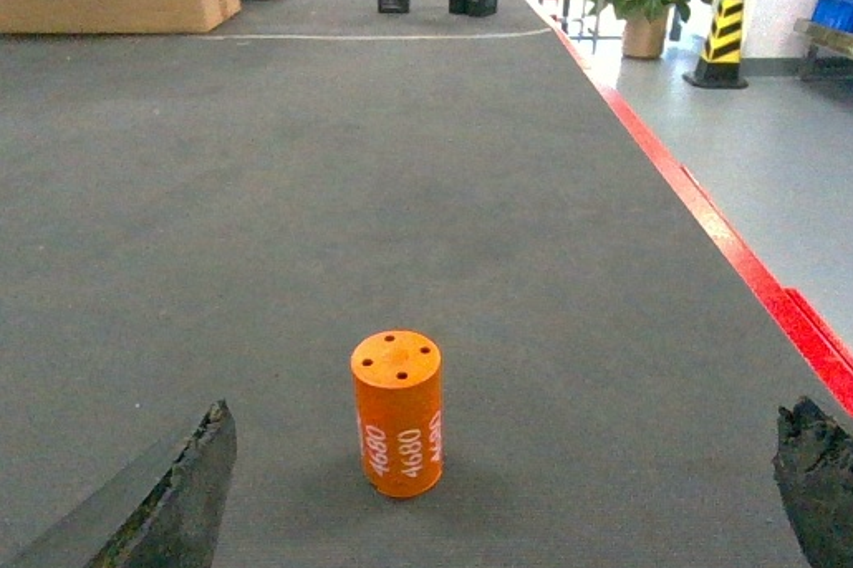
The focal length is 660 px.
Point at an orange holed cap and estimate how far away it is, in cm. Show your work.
Position in the image: (395, 363)
Opposite edges: (396, 330), (396, 497)
Apparent size = 497 - 330 = 167 px
Actual size ≈ 8.8 cm
Distance from the camera = focal length * actual size / apparent size = 660 * 8.8 / 167 = 34.8 cm
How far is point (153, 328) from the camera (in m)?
0.481
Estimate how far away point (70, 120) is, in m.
0.907
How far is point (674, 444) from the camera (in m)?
0.376
